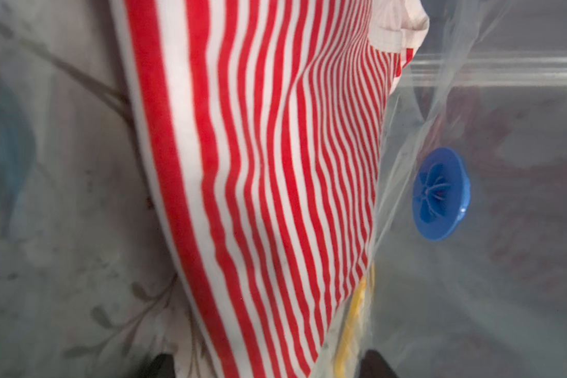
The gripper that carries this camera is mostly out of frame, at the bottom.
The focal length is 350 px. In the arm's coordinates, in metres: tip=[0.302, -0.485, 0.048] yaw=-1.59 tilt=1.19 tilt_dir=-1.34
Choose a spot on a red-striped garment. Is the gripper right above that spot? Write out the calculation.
Red-striped garment: pixel (271, 26)
Going straight down, the gripper lands at: (220, 355)
Error right in the picture ≈ 0.020 m
Error up in the picture ≈ 0.085 m
Picture right, in the arm's axes = (cos(yaw), sin(yaw)) = (cos(-1.59), sin(-1.59)) = (-0.019, -1.000)
Picture up, in the arm's axes = (-sin(yaw), cos(yaw)) = (1.000, -0.019)
Move = error right × picture right + error up × picture up = 0.020 × (-0.019, -1.000) + 0.085 × (1.000, -0.019) = (0.085, -0.022) m
Target = tip + move = (0.302, -0.485) + (0.085, -0.022) = (0.387, -0.507) m
Length of the move = √(0.085² + (-0.022)²) = 0.088 m
Lined up (within 0.02 m)? 0.088 ≥ 0.02, so no
